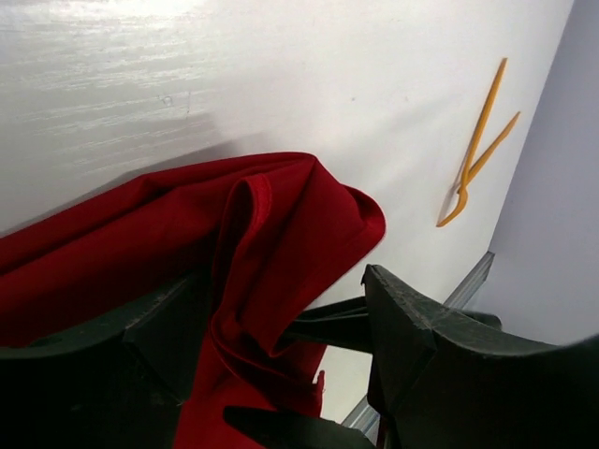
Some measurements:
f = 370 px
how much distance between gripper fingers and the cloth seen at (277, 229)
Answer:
17 mm
